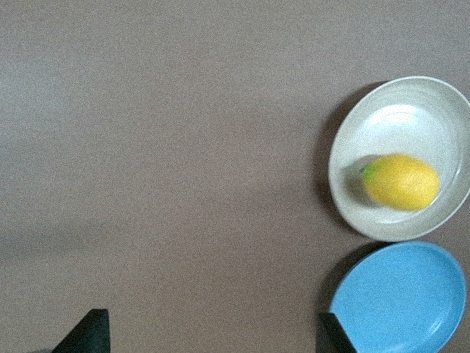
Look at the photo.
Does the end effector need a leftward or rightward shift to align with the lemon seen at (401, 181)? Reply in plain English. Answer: The side of the gripper that the lemon seen at (401, 181) is on is the right.
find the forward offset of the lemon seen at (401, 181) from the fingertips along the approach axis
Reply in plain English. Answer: Along the tool axis, the lemon seen at (401, 181) sits beyond the tool tip by 22.4 cm.
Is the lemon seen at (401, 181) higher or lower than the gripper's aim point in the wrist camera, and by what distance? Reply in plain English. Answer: On the wrist cam picture, the lemon seen at (401, 181) is away from where the fingers aim, vertically, by 5.9 cm up.
